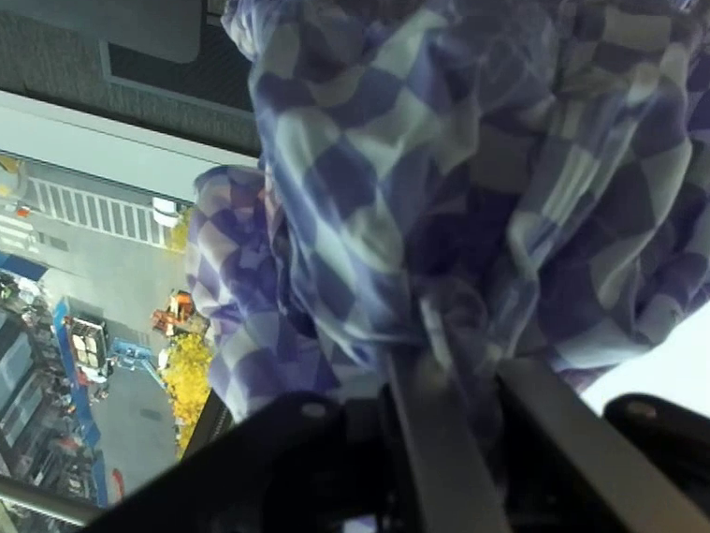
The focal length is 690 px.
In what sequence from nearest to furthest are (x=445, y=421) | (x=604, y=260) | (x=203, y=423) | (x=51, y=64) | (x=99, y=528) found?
(x=99, y=528) → (x=445, y=421) → (x=604, y=260) → (x=203, y=423) → (x=51, y=64)

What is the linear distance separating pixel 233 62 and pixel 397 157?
1536 millimetres

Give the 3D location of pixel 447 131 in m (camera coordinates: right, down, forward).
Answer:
(0.016, -0.024, 0.124)

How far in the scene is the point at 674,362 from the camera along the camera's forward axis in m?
0.73

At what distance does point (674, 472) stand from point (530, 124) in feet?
0.21

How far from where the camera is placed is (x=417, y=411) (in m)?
0.11

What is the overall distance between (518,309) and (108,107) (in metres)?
1.78

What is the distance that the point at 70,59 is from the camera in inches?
64.49

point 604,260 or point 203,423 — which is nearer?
point 604,260

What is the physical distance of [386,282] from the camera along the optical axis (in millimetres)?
125

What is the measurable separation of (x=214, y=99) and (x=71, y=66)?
370mm

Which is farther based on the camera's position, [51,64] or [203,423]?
[51,64]

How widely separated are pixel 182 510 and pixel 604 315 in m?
0.09

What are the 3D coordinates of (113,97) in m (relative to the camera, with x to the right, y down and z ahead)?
(-0.614, -0.429, 1.705)

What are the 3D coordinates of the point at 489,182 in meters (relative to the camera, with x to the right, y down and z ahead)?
(0.025, -0.016, 0.131)

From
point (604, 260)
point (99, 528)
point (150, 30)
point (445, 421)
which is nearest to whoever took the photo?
point (99, 528)

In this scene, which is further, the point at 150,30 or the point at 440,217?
the point at 150,30

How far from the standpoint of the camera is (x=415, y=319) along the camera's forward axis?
12.9cm

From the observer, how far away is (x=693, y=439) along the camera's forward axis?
11.7 centimetres

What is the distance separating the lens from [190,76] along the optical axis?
161.1 centimetres

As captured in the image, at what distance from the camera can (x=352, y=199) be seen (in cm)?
12.4

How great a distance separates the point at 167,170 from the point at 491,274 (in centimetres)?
180.4

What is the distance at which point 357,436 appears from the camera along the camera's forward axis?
12.1cm
